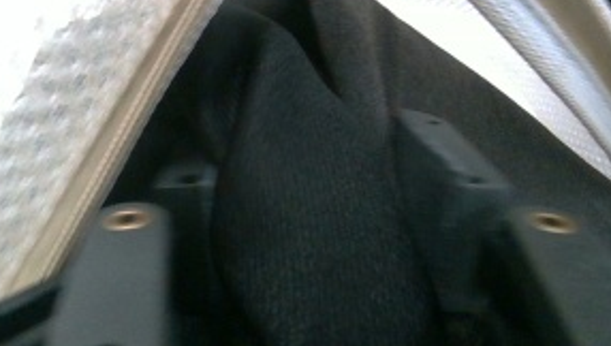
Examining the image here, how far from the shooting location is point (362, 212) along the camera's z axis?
0.273ft

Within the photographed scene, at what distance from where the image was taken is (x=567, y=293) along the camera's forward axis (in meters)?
0.059

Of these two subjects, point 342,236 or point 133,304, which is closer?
point 133,304

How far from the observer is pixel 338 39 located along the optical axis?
11.0 centimetres

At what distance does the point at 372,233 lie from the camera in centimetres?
8.1

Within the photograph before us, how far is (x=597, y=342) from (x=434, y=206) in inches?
1.37

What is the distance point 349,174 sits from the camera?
8.7 cm

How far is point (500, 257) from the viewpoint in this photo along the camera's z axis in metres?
0.068

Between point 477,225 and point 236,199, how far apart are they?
4.1 cm

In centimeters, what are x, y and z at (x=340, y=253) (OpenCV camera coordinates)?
(0.6, 1.3, 7.9)

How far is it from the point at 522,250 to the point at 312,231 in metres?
0.032

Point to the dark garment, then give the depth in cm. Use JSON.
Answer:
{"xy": [310, 257], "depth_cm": 7.8}

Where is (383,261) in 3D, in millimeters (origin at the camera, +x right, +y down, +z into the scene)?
(13, 15, 79)

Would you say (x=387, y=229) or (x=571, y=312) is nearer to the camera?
(x=571, y=312)

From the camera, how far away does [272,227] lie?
0.263 feet

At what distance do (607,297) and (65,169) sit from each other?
0.306 ft

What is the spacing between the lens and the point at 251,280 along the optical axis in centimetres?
7.6
